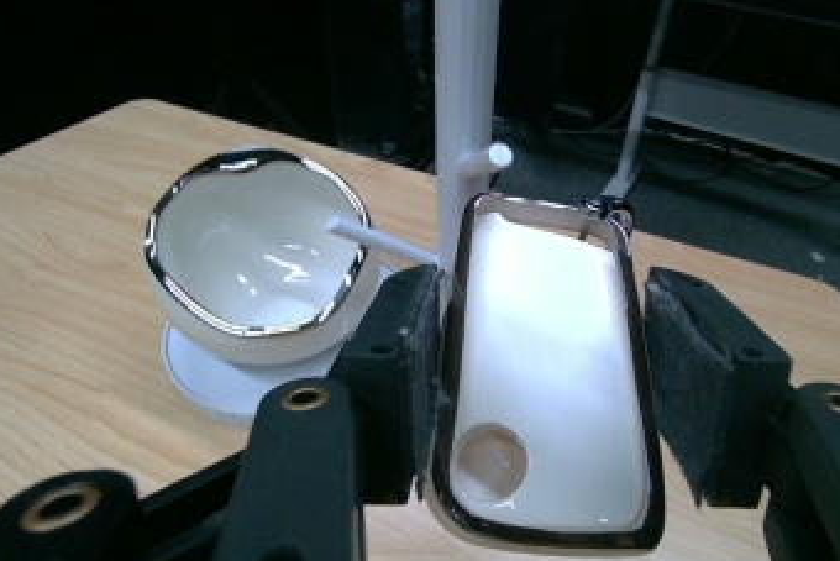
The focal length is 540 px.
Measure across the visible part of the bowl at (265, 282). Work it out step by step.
True size: about 12.5 cm
Edge pixels: (235, 152), (287, 361)
Apparent size = sqrt((287 - 235)^2 + (361 - 152)^2) = 215 px
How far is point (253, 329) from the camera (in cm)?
29.3
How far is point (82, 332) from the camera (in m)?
0.377
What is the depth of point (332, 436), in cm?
6.2
